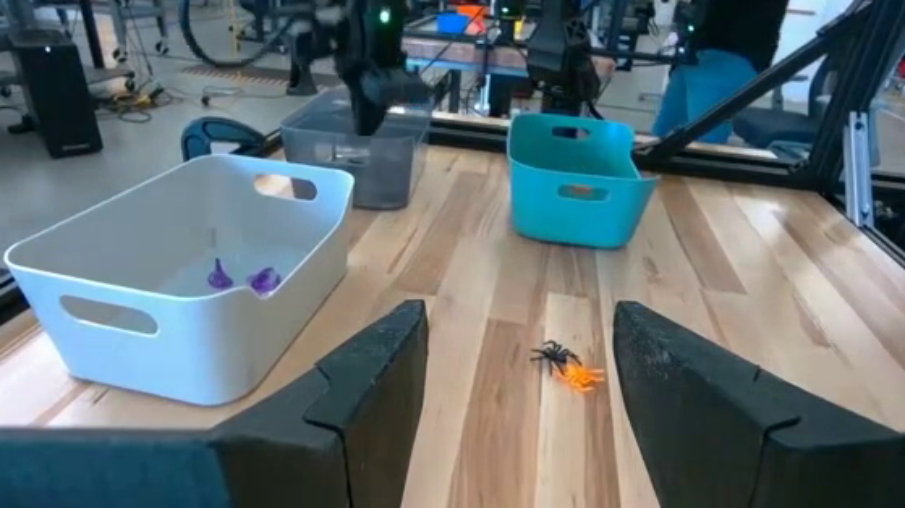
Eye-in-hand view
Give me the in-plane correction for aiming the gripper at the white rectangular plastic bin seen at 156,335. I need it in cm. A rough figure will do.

Jog 18 centimeters left and 9 centimeters down.

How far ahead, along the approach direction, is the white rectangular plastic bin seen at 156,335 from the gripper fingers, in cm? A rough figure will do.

Roughly 15 centimeters.

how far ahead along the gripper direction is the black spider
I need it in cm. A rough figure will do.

Still 23 centimeters.

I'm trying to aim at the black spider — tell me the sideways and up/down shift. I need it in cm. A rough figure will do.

4 centimeters right and 15 centimeters down, roughly.

